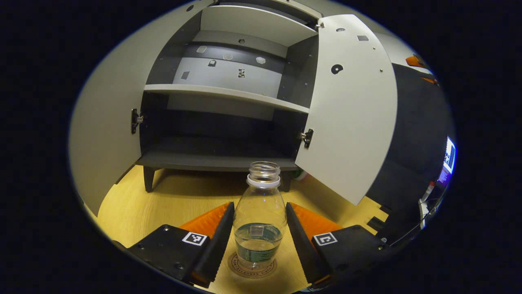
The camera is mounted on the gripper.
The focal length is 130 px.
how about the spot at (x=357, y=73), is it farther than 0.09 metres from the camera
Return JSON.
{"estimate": true}
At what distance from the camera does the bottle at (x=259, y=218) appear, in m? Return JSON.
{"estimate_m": 0.111}
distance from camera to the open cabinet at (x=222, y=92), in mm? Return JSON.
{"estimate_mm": 248}
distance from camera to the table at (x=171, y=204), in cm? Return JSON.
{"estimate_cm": 26.6}
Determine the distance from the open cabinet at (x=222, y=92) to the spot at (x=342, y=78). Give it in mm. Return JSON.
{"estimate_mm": 301}
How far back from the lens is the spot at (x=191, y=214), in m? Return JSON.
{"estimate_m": 0.262}
